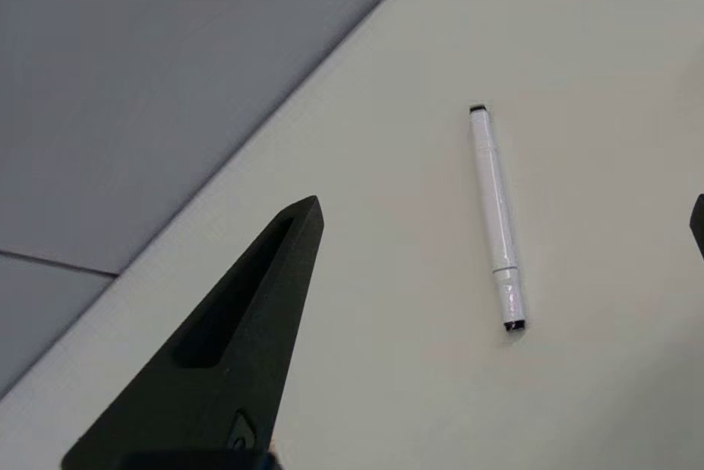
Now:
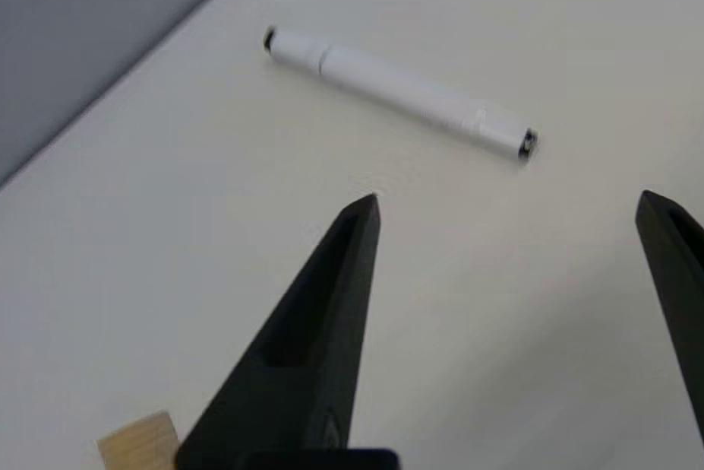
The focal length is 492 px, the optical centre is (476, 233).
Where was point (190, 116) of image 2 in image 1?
[268, 194]
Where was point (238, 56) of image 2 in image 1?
[300, 147]
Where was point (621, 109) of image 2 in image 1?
[584, 140]
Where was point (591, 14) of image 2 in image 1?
[552, 79]
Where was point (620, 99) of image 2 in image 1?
[581, 133]
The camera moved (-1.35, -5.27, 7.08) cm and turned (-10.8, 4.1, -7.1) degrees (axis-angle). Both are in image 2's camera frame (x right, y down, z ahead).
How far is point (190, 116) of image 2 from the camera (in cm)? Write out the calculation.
In image 1: (268, 194)
Lens distortion: small
With the camera's turn undone = (268, 194) rotated by (10.8, -4.1, 7.1) degrees = (229, 65)
Shift in y = 65 - 116 = -51 px
Pixels from centre = 65 - 233 = -168 px
Depth = (focal length × move down - pixels from centre × move ahead) / shift = (492 × (-5.27) - (-168) × 7.08) / (-51) = (-2592.84 - (-1189.44)) / (-51) = -1403.4 / (-51) = 27.5 cm
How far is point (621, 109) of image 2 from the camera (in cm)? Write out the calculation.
In image 1: (584, 140)
Lens distortion: small
With the camera's turn undone = (584, 140) rotated by (10.8, -4.1, 7.1) degrees = (569, 54)
Shift in y = 54 - 109 = -55 px
Pixels from centre = 54 - 233 = -179 px
Depth = (focal length × move down - pixels from centre × move ahead) / shift = (492 × (-5.27) - (-179) × 7.08) / (-55) = (-2592.84 - (-1267.32)) / (-55) = -1325.52 / (-55) = 24.1 cm
